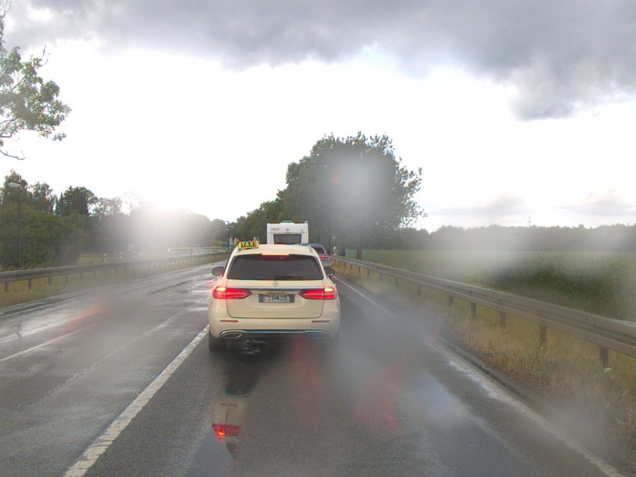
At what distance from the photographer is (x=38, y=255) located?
60.7 metres

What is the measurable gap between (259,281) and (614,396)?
15.2 ft

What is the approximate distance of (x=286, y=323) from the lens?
9.49 m

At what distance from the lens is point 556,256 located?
35968 millimetres

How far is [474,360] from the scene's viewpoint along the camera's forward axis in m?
10.0

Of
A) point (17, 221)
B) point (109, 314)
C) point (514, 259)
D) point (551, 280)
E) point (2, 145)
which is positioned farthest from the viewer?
point (17, 221)

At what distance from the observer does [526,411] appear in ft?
22.3

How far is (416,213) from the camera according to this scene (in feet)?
217

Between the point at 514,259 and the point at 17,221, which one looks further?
the point at 17,221

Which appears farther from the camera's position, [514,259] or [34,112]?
[514,259]

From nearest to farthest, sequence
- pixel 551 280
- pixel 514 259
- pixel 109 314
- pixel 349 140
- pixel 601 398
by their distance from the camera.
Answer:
1. pixel 601 398
2. pixel 109 314
3. pixel 551 280
4. pixel 514 259
5. pixel 349 140

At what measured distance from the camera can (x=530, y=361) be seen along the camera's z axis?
28.8 ft

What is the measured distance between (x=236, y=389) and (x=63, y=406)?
283 cm

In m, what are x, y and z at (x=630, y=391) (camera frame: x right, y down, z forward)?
(2.84, 1.32, 6.83)

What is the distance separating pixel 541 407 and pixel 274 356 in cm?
339

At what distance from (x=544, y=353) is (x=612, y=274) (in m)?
17.3

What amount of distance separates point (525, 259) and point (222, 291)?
1102 inches

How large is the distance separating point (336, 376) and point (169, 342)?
374cm

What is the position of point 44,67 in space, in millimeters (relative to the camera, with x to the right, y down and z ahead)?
(-11451, -6847, 31464)

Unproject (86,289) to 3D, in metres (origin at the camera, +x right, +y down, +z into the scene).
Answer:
(-8.30, 1.74, 26.93)

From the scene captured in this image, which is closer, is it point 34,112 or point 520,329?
point 520,329

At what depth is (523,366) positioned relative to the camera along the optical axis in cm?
892

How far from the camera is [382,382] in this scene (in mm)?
8318
